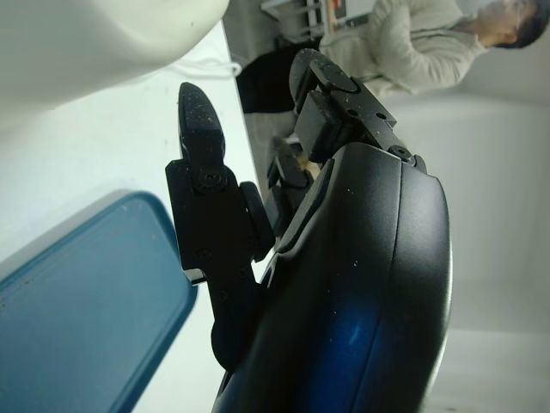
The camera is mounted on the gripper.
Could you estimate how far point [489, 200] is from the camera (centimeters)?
Approximately 268.8 centimeters.
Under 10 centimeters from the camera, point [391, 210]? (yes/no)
yes
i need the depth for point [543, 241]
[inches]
Roughly 97.6 inches from the viewpoint.
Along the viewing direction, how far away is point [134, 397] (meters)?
I'd say 0.219 meters.
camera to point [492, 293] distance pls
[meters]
2.827 meters or so.
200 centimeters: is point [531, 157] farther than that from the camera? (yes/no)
yes
